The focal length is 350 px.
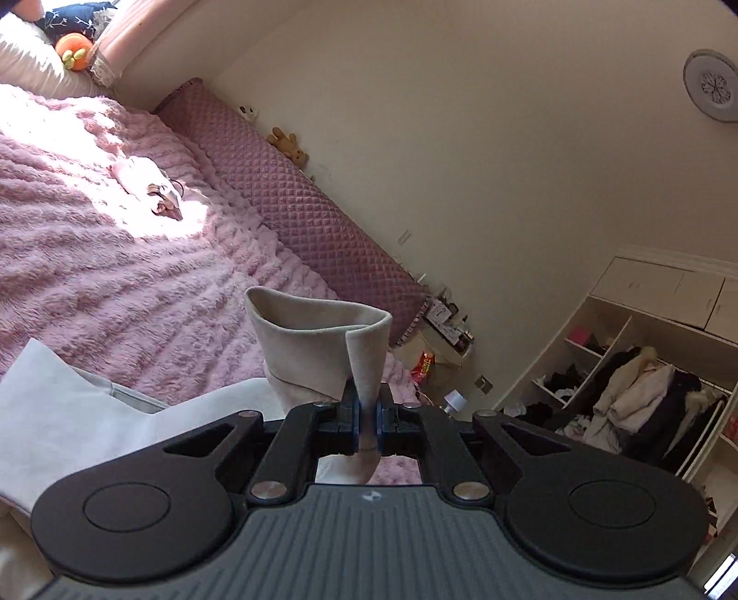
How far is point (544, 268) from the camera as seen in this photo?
244.5 cm

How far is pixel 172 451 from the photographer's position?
2.72 inches

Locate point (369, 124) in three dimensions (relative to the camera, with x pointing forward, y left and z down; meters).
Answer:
(1.998, 0.006, -1.176)

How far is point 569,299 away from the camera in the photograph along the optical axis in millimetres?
2573

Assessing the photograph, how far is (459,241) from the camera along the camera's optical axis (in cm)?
227.3

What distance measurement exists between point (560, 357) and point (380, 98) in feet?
8.202

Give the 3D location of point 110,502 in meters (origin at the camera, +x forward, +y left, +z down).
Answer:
(0.045, 0.051, 0.038)

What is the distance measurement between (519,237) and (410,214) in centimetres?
85.9

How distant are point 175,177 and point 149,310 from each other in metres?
1.026

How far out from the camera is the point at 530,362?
8.652 ft

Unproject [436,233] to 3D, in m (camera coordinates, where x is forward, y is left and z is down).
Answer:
(2.237, -0.439, -0.495)

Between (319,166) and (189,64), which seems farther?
(319,166)

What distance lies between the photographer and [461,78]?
1.973m

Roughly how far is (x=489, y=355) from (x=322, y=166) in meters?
1.809

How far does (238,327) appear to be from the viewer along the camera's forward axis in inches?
32.39

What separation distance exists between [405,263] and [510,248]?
0.813 metres

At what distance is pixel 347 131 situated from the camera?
1986 millimetres

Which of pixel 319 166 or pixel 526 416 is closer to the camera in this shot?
pixel 319 166

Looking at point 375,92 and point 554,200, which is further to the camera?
point 554,200

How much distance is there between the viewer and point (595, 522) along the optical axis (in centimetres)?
4.3

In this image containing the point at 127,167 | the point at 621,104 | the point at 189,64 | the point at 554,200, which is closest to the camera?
the point at 127,167

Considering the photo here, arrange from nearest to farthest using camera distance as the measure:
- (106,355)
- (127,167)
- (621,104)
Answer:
(106,355) < (127,167) < (621,104)

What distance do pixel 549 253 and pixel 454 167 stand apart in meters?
1.014
